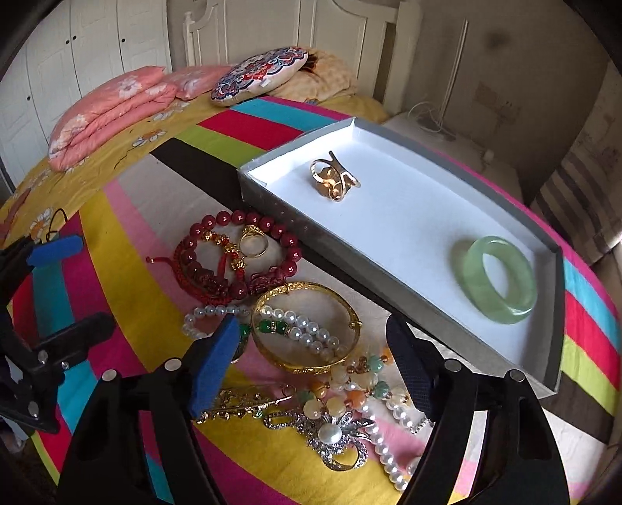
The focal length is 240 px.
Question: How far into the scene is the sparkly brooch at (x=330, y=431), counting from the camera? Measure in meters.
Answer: 0.092 meters

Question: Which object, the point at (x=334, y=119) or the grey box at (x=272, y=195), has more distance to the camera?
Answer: the point at (x=334, y=119)

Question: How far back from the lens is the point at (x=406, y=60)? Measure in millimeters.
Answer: 598 millimeters

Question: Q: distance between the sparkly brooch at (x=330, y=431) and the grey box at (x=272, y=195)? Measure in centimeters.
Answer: 14.7 centimeters

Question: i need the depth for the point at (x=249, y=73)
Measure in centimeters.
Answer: 57.4 centimeters

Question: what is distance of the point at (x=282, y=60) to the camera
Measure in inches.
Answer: 22.4 inches

